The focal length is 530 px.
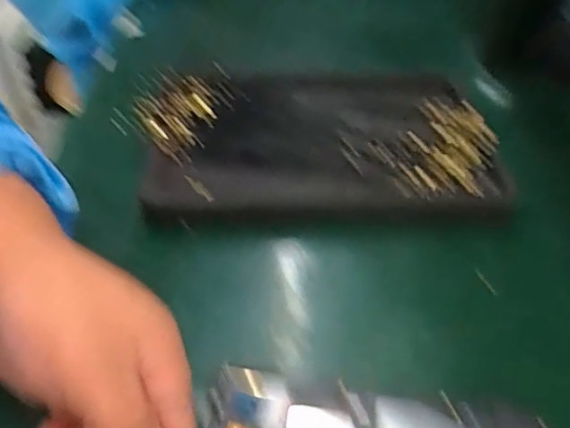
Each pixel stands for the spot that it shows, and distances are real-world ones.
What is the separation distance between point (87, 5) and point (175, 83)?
259 mm

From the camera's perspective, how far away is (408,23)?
1.798 ft

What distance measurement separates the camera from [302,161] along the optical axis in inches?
14.33

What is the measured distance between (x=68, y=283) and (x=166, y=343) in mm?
47

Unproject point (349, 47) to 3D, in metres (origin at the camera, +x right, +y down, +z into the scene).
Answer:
(0.082, -0.213, 0.677)

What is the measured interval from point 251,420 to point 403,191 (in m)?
0.181

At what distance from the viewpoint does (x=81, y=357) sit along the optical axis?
0.201 m

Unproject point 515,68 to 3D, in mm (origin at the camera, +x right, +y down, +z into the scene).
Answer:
(203, -128, 467)

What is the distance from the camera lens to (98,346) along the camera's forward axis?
20.4 cm

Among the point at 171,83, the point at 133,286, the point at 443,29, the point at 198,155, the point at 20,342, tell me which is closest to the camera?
the point at 20,342

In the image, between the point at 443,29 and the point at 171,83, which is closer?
the point at 171,83

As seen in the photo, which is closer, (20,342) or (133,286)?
(20,342)

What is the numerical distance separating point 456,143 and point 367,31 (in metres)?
0.327

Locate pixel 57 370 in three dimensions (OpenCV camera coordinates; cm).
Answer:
(-8.6, 5.9, 20.1)

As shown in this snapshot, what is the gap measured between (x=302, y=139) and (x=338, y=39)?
14.19 inches

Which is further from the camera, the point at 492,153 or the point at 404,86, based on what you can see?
the point at 404,86

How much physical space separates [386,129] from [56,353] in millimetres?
263

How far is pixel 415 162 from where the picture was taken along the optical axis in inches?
14.04

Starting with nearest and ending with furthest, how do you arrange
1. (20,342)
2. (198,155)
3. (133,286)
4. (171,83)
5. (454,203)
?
1. (20,342)
2. (133,286)
3. (454,203)
4. (198,155)
5. (171,83)

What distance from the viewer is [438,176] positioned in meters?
0.350

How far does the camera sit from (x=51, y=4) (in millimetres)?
634

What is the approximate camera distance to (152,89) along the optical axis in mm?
407

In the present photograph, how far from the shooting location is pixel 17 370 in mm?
214
